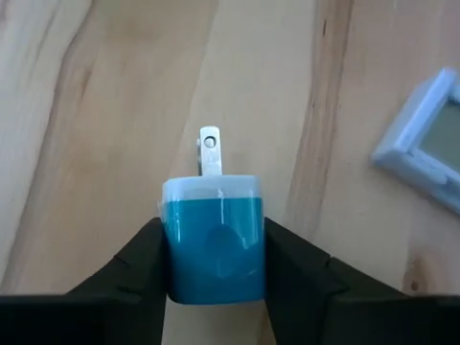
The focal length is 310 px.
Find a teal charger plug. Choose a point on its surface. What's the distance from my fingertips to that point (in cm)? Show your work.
Where the fingertips would meet: pixel (215, 229), depth ≈ 11.0 cm
Teal charger plug: pixel (213, 201), depth ≈ 8.0 cm
Forward = object depth - fingertip depth = 8.0 - 11.0 = -3.0 cm
Right of the fingertips ≈ -0.3 cm
Down from the fingertips ≈ -1.2 cm
Distance = √(forward² + right² + down²) = √((-3.0)² + (-0.3)² + (-1.2)²) = 3.2 cm
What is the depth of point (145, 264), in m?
0.070
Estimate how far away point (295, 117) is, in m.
0.111
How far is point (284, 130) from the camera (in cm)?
11.1
